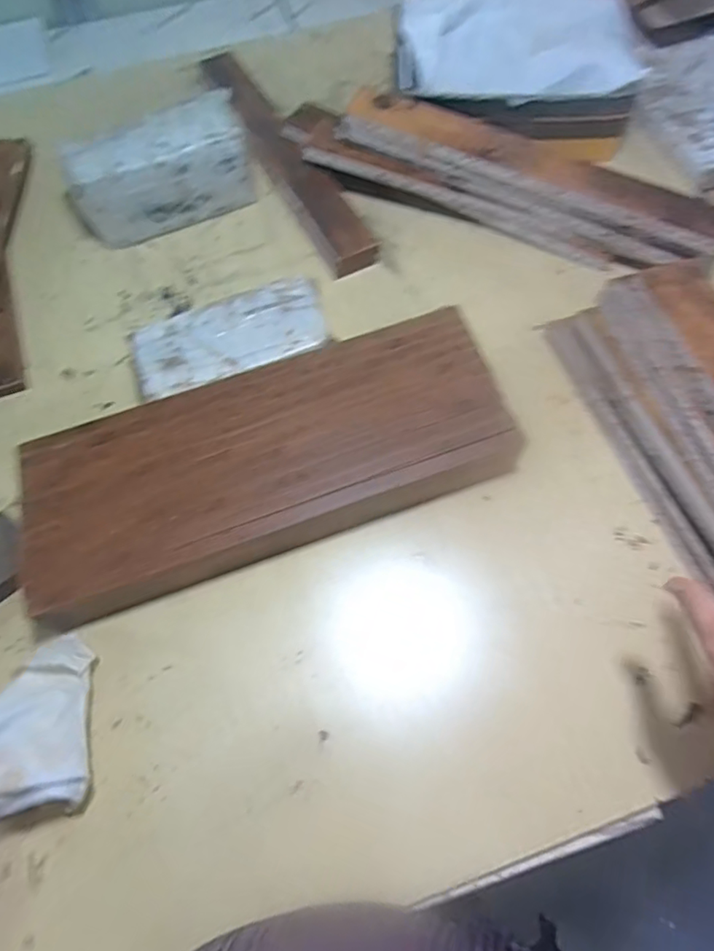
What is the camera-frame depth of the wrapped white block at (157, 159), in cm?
71.4
